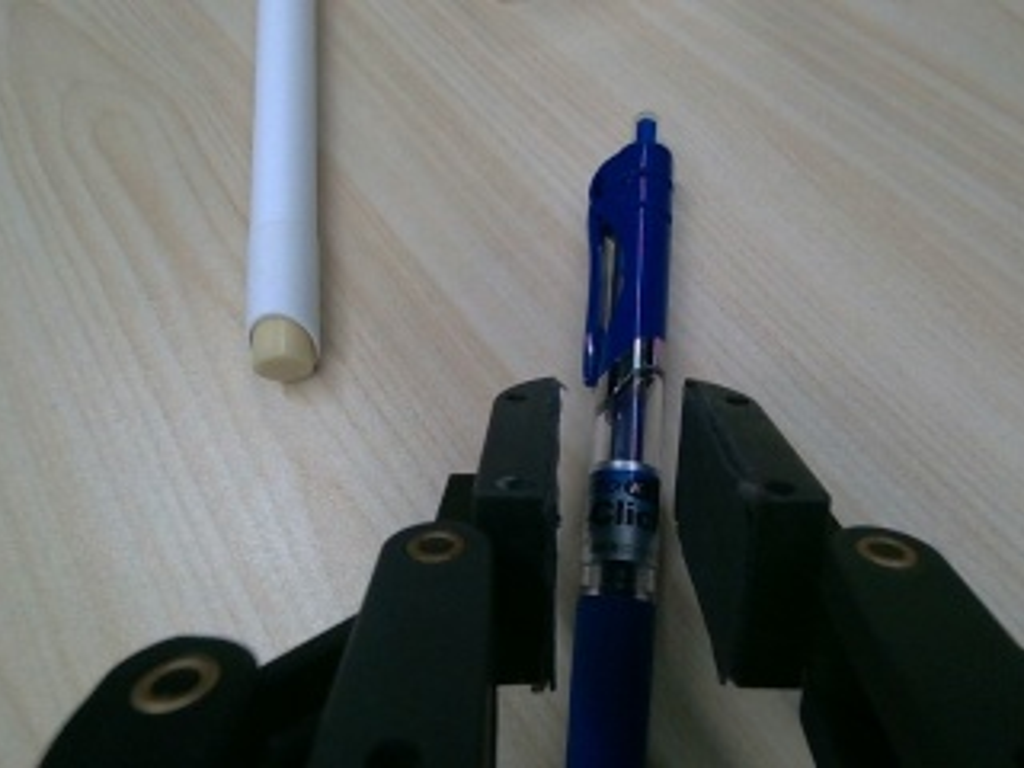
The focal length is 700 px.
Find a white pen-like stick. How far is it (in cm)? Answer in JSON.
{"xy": [283, 235], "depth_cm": 13.2}
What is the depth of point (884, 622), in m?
0.06
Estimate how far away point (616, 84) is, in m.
0.16
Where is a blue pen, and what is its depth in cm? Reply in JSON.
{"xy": [632, 184], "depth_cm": 13.2}
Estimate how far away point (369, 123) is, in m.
0.15
